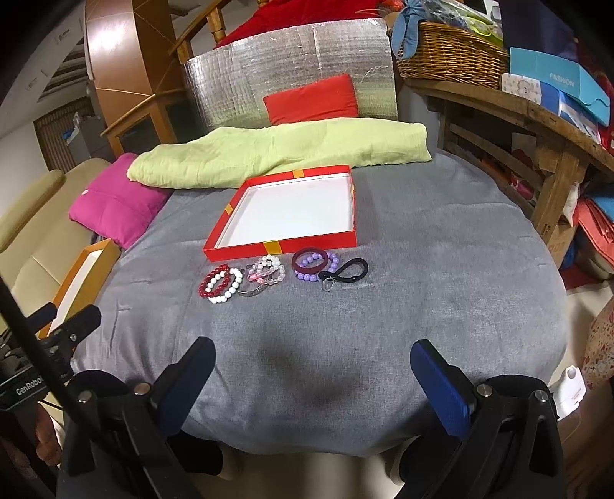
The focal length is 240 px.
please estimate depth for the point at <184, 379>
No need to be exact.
8 centimetres.
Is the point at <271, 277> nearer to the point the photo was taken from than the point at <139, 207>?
Yes.
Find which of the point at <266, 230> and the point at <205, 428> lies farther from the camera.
The point at <266, 230>.
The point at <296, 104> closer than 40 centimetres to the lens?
No.
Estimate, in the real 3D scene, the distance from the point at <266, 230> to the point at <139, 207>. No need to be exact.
50 centimetres.
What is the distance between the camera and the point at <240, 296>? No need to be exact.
34 centimetres.
